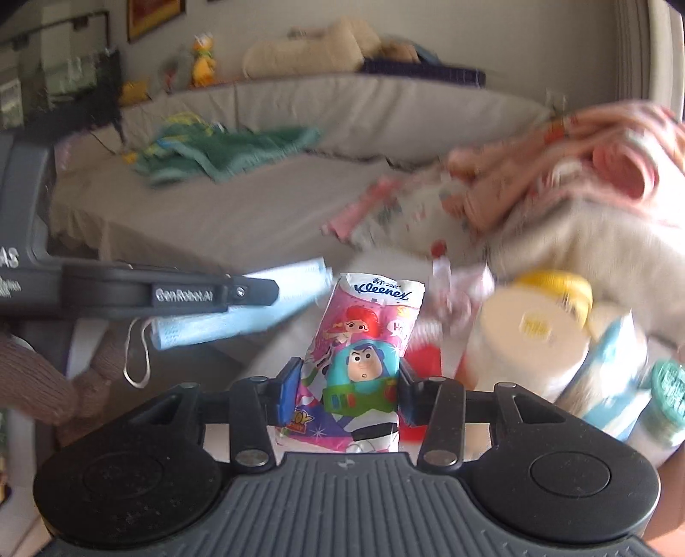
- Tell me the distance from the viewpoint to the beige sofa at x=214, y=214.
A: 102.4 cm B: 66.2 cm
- B: 66.2 cm
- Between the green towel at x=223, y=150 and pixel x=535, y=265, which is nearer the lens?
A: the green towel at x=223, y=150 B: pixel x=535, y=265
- B: pixel x=535, y=265
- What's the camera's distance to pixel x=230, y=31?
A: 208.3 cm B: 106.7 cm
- B: 106.7 cm
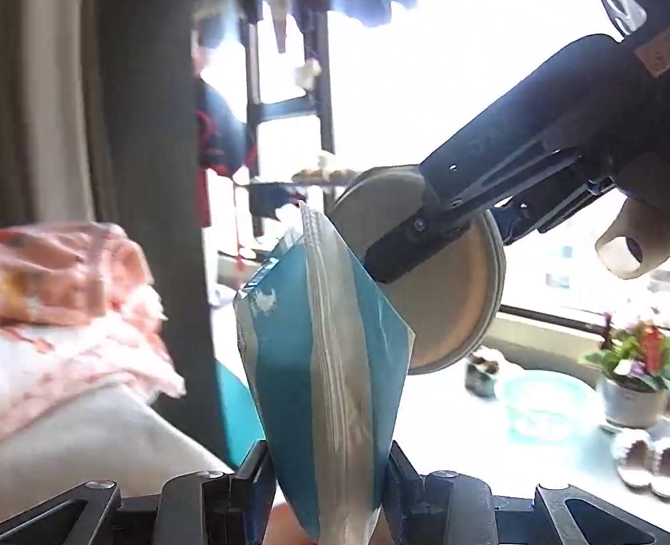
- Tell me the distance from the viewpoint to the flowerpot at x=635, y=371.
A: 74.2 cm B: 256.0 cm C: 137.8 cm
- C: 137.8 cm
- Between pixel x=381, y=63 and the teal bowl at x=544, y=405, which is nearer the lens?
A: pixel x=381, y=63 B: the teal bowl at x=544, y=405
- B: the teal bowl at x=544, y=405
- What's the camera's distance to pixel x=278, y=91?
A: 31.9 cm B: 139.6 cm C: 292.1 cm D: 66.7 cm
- C: 292.1 cm
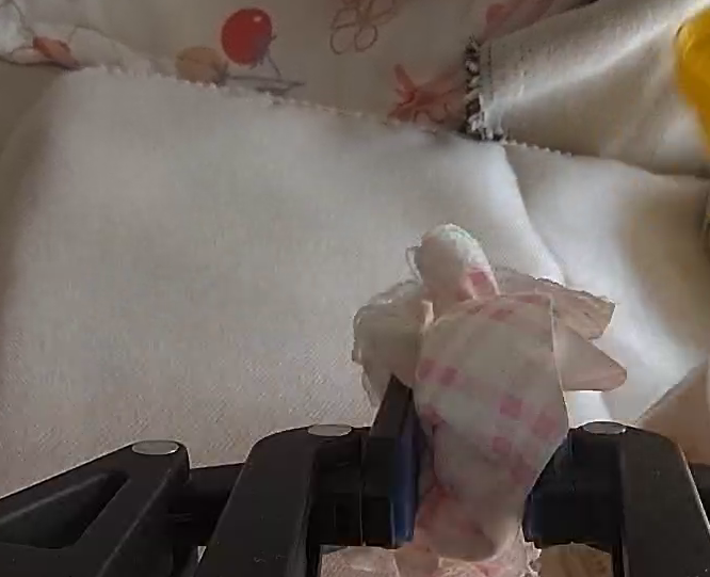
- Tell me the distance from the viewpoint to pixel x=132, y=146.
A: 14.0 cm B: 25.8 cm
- B: 25.8 cm
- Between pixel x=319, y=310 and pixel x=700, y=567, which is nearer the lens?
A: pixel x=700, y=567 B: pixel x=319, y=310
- A: pixel x=700, y=567
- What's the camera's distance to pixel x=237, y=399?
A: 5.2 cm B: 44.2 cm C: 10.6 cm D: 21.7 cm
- D: 21.7 cm
